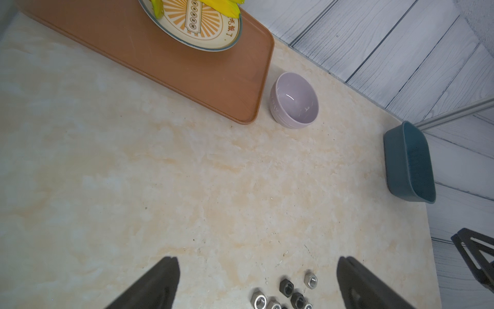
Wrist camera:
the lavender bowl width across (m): 0.116
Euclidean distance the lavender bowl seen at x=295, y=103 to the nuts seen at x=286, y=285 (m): 0.357
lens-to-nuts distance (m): 0.325
